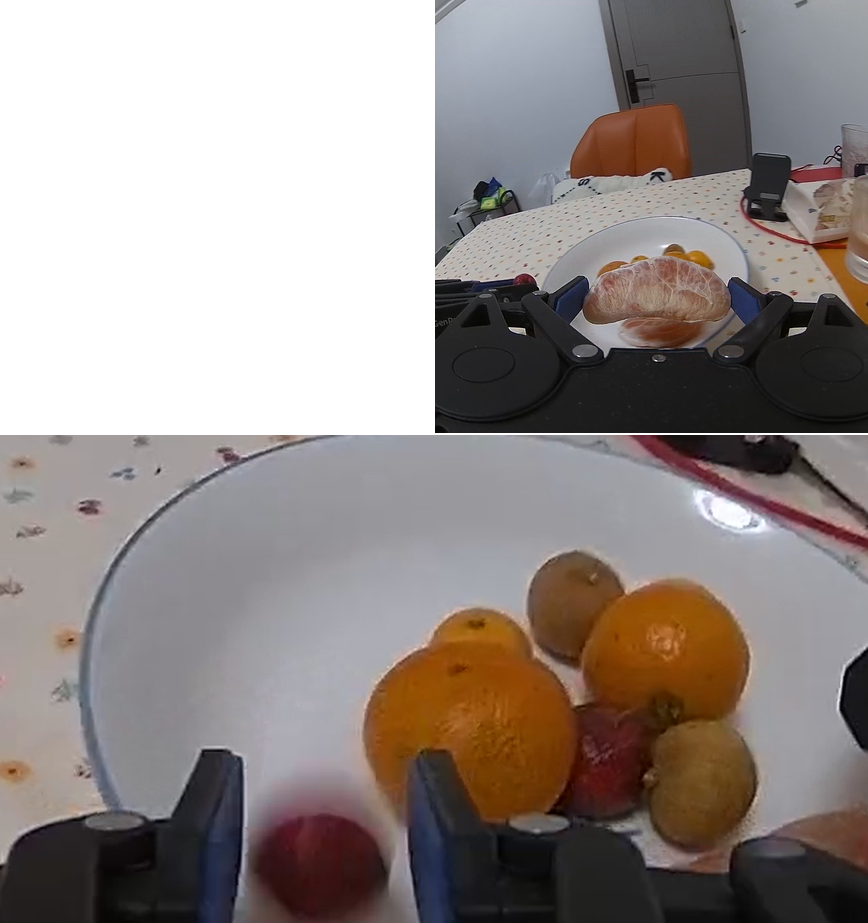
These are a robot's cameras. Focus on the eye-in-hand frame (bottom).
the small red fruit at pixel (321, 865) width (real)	2.4cm.
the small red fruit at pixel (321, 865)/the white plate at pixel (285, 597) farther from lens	The white plate.
